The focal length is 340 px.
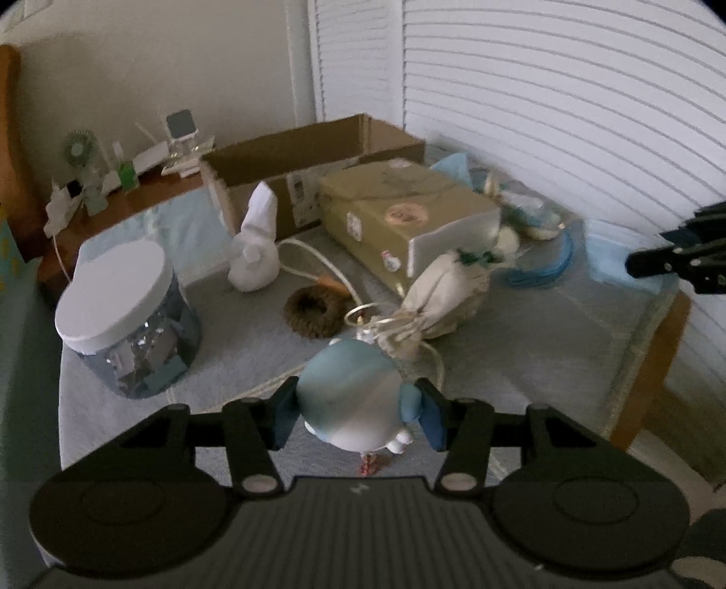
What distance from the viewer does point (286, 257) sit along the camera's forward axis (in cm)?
30.2

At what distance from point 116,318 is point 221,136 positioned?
902 mm

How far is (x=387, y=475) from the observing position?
0.162m

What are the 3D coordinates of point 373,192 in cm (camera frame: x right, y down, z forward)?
(1.1, -8.6, 25.3)

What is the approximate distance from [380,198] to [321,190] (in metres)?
0.072

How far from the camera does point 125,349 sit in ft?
0.563

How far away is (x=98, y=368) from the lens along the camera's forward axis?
0.171 meters

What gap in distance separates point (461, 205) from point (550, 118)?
0.810 feet

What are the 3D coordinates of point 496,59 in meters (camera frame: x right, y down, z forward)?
(0.189, -0.337, 0.345)

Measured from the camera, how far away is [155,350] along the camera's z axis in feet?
0.630

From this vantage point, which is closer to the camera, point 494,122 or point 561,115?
point 561,115

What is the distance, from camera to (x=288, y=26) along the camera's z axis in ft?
2.367

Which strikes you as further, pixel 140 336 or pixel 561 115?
pixel 561 115

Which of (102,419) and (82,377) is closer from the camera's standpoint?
(102,419)

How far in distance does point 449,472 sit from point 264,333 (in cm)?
19.7

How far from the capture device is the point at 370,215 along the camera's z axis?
236mm

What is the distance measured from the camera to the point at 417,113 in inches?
21.17

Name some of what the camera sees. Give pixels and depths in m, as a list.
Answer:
- squashy blue plush [352, 403]: 0.124 m
